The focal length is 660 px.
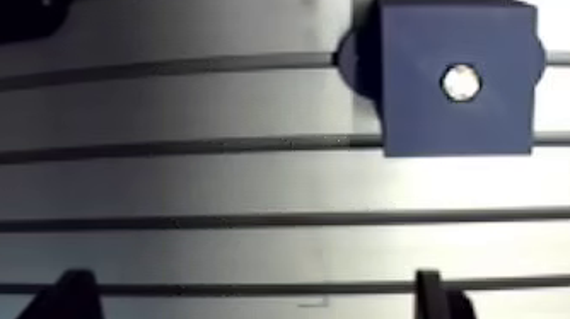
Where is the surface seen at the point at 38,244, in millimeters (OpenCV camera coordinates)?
(-176, 57, 438)

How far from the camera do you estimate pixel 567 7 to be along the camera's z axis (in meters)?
0.35

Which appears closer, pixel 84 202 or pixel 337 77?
pixel 337 77

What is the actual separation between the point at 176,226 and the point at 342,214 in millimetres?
108

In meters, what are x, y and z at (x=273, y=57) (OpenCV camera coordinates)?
(-0.007, -0.060, 0.385)

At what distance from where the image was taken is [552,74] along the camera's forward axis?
1.186 feet

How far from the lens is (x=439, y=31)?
11.62 inches

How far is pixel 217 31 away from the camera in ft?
1.23

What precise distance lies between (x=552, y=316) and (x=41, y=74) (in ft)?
1.24

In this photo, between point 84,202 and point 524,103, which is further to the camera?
point 84,202

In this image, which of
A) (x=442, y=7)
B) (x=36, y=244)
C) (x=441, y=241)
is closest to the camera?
(x=442, y=7)

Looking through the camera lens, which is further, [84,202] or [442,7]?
[84,202]

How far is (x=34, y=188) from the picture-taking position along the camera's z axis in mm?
422

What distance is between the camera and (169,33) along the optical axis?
379 mm

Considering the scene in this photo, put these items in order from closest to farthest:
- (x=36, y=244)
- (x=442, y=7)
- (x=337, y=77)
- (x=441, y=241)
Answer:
(x=442, y=7) < (x=337, y=77) < (x=441, y=241) < (x=36, y=244)

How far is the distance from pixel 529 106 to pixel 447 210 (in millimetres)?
118

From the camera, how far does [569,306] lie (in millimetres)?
410

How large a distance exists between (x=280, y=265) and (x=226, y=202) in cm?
5.5

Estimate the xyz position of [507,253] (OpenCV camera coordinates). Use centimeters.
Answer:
(14.3, 6.0, 40.2)

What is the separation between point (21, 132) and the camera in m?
0.41

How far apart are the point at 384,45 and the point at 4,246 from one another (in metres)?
0.31

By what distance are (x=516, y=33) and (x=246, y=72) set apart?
0.524 ft

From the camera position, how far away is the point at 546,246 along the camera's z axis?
15.65 inches
